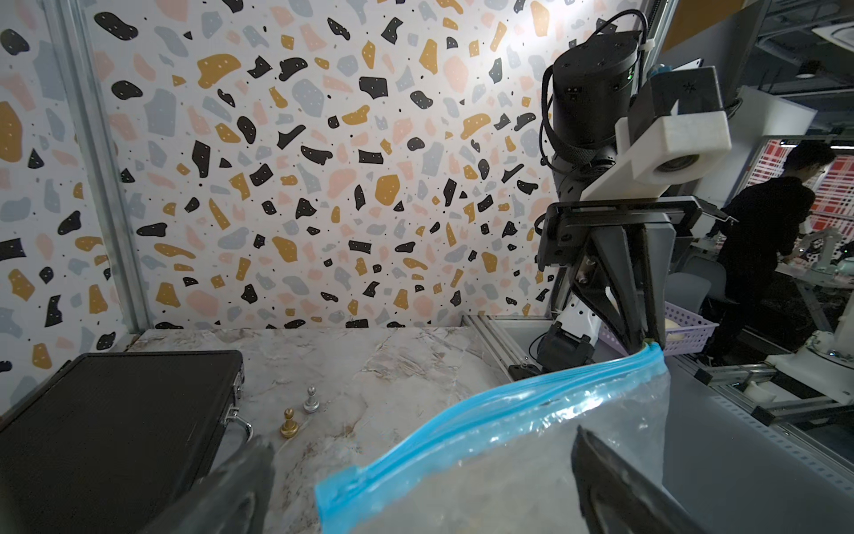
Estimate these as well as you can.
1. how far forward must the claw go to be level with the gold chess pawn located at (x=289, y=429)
22.8 cm
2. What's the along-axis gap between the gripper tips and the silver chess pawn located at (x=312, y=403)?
27.6 cm
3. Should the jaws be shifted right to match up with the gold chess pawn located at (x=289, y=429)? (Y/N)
N
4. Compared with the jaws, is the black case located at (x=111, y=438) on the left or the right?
left
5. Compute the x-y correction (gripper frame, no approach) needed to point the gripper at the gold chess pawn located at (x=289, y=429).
18.9 cm to the left, then 28.5 cm down
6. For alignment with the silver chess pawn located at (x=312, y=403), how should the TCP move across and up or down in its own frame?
17.1 cm to the left, then 29.1 cm down
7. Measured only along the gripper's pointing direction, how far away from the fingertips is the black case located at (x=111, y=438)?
15.3 cm
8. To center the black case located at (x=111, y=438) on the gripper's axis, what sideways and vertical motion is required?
33.5 cm to the left, then 20.3 cm down
